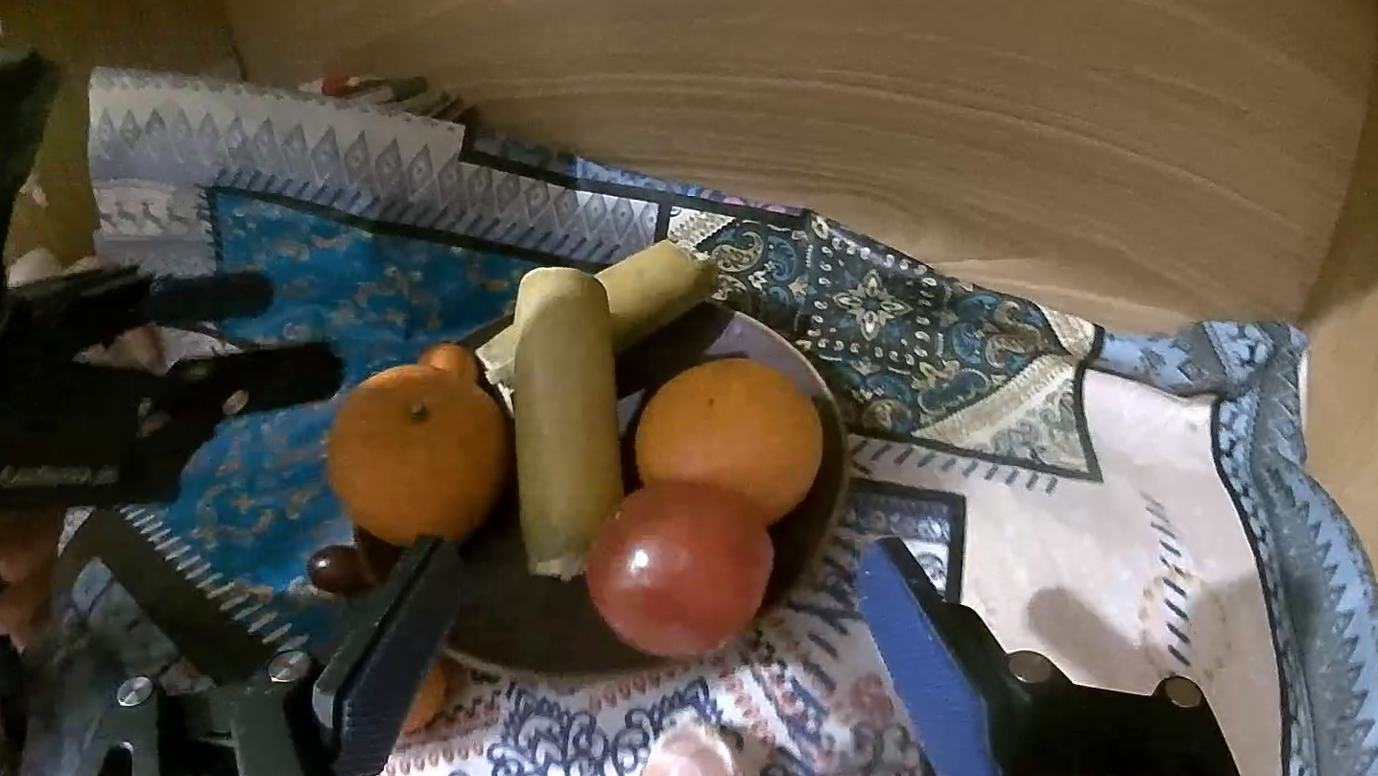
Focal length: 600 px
[request] To centre the patterned cloth at (1117, 497) in the shot, which way should the camera pan, right or left?
[reply] right
[request] A card covers exactly one half of the image, left or right. Which half must it be if the part of the patterned cloth at (1117, 497) is hidden?
[reply] right
